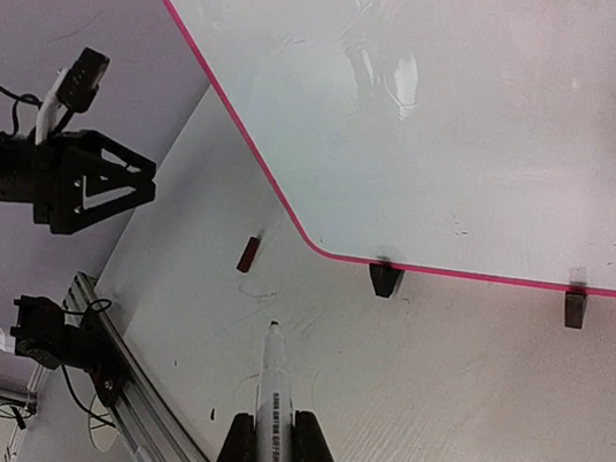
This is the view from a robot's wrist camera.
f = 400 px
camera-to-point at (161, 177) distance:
26 inches
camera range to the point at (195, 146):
25 inches
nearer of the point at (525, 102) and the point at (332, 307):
The point at (525, 102)
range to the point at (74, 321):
24 inches
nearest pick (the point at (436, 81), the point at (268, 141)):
The point at (436, 81)
